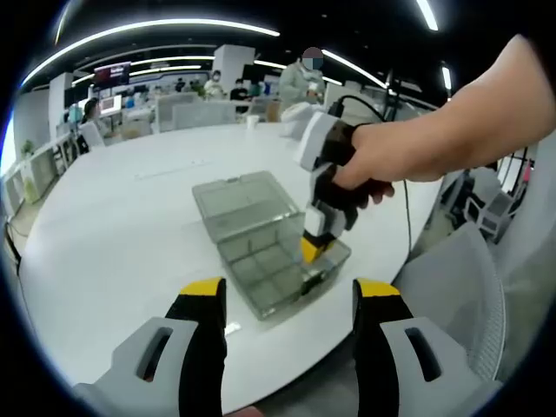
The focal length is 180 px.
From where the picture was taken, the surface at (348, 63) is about 11.6 ft away.
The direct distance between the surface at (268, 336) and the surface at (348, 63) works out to 17.2 ft.
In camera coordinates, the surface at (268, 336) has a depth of 0.6 ft.
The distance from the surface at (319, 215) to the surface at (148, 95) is 17.1 ft.
